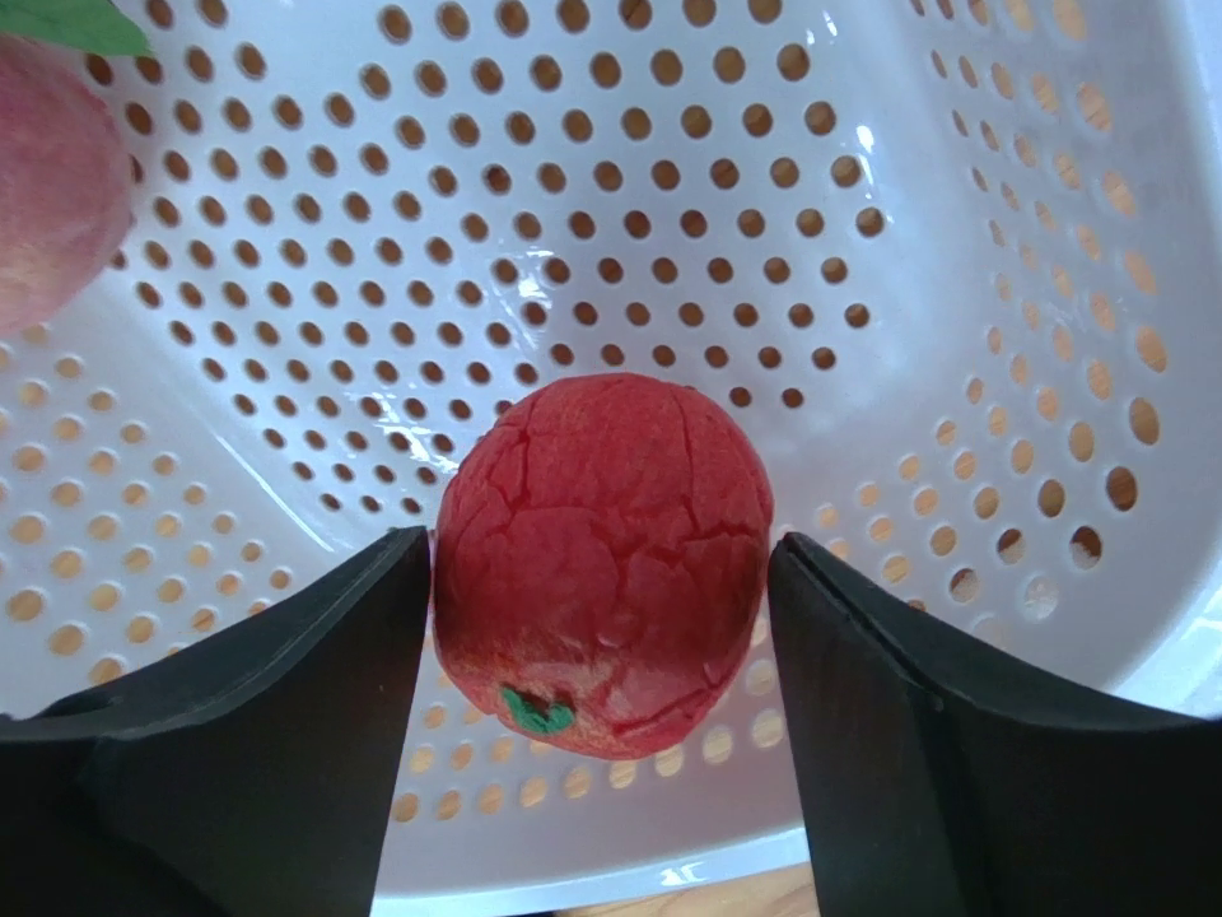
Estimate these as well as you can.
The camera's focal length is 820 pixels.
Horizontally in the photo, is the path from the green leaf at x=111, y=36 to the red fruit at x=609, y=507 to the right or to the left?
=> Right.
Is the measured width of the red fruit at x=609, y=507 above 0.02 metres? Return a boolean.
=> True
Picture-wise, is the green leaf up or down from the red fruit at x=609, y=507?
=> Up.
